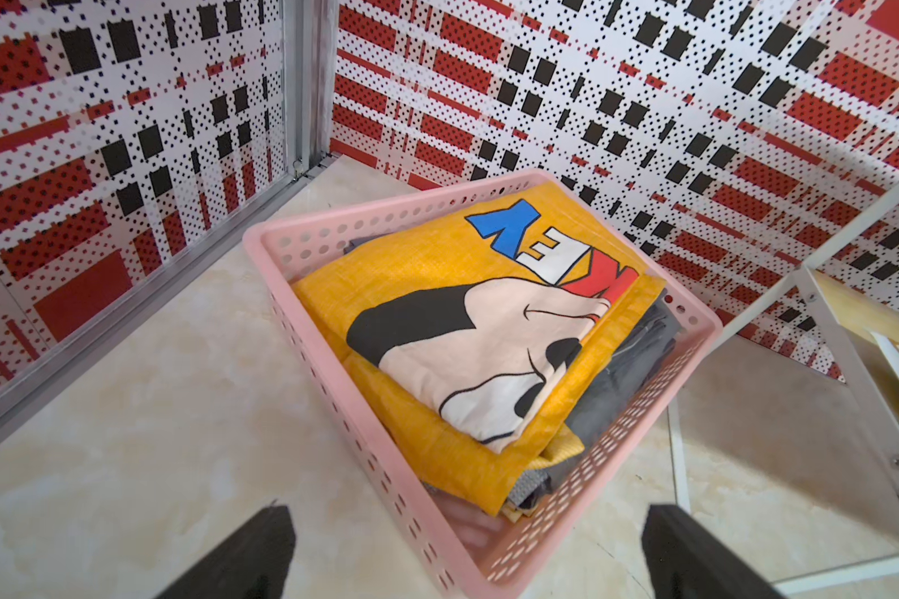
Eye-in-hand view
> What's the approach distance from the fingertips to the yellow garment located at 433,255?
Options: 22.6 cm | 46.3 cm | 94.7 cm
22.6 cm
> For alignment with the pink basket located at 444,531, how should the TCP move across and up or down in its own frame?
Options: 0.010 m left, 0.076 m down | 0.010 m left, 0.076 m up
0.010 m left, 0.076 m down
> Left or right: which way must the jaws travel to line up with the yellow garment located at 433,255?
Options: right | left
left
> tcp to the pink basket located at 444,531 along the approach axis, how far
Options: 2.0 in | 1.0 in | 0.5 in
2.0 in
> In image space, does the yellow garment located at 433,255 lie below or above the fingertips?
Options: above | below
above
